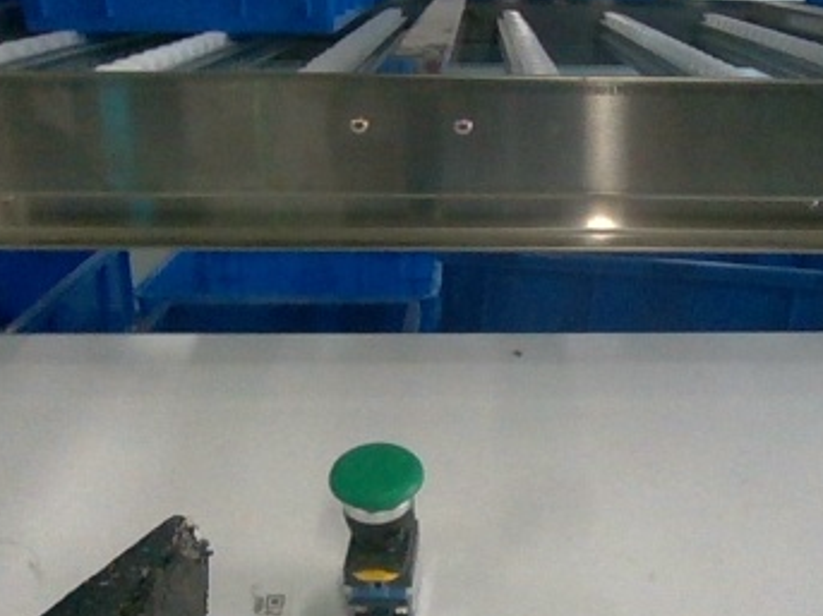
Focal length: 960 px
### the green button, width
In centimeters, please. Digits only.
3.7

